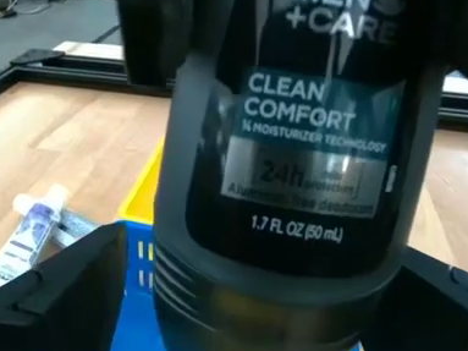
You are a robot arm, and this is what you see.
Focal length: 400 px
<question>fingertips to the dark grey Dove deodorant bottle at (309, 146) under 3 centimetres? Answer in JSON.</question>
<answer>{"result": false}</answer>
